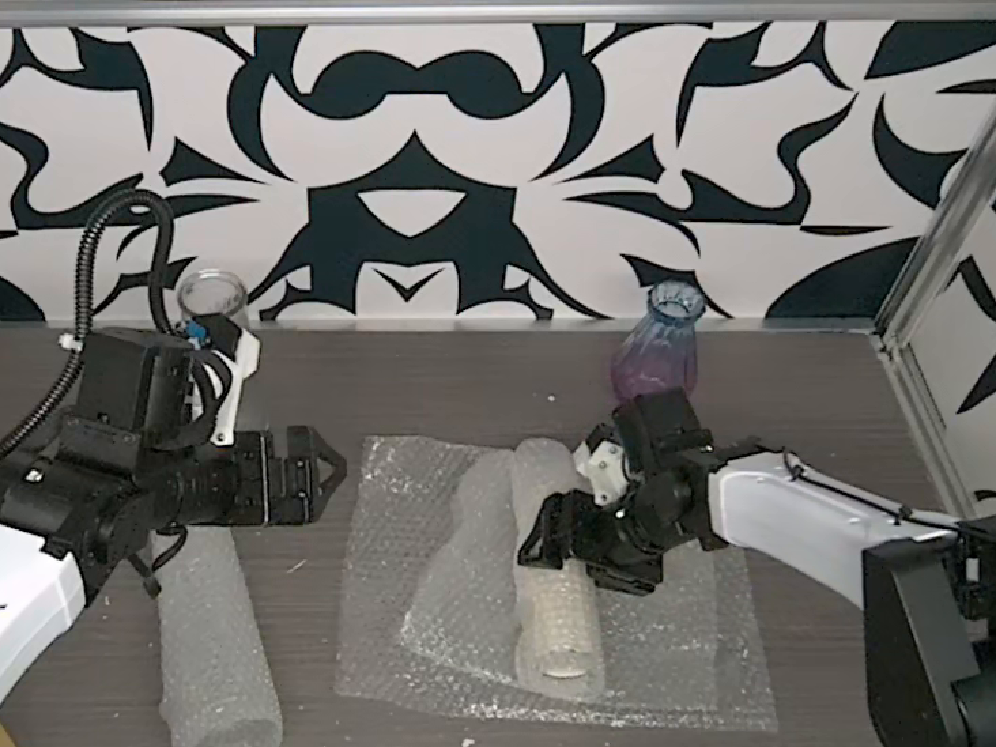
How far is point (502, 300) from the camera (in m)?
1.241
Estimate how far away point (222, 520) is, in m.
0.704
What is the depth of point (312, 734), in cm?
91.4
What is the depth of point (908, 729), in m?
0.549
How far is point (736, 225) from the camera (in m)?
1.179
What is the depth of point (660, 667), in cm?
94.2
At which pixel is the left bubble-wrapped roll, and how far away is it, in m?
(214, 666), 0.862 m
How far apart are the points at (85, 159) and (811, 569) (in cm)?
81.9
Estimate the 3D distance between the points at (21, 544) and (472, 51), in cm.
71.1
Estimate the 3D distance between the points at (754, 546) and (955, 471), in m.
0.612
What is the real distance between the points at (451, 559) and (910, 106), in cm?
65.6
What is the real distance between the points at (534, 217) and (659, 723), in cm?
55.6
